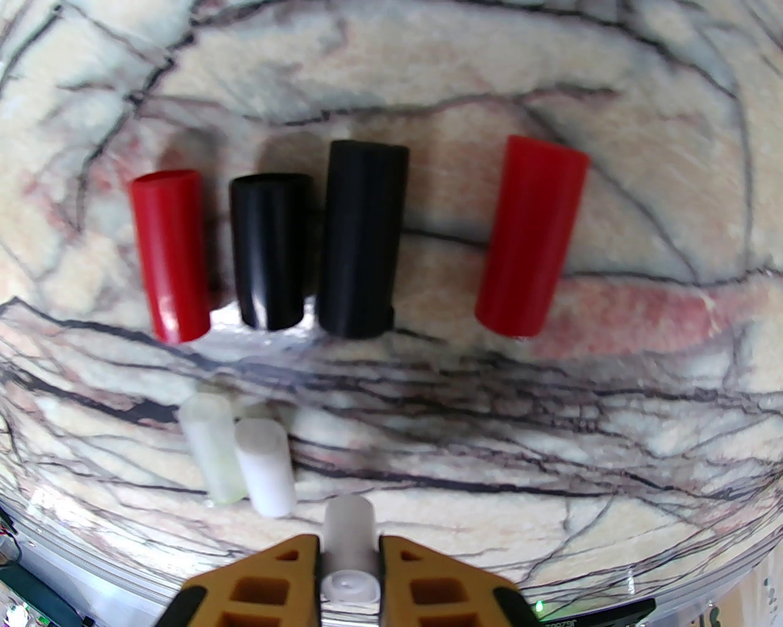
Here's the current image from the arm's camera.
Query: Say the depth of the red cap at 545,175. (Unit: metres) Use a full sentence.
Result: The distance between the lens and the red cap at 545,175 is 0.062 m.
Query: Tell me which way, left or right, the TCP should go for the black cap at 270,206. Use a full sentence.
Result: Aligning the TCP with the black cap at 270,206 requires a shift to the left.
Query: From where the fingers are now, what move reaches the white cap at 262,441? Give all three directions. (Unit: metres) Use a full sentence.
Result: Using the gripper's own axes, the move from the fingertips to the white cap at 262,441 is 0.027 m left, 0.006 m up and 0.022 m forward.
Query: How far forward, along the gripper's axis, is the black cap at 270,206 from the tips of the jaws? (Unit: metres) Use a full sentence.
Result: To be level with the black cap at 270,206, the gripper must still advance 0.018 m.
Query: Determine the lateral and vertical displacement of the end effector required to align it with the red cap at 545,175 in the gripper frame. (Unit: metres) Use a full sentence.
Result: The gripper is lined up with the red cap at 545,175 once it moves 0.031 m right and 0.078 m up.
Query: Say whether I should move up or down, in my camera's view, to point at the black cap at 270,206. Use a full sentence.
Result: In my own camera frame, to point at the black cap at 270,206 I have to go up.
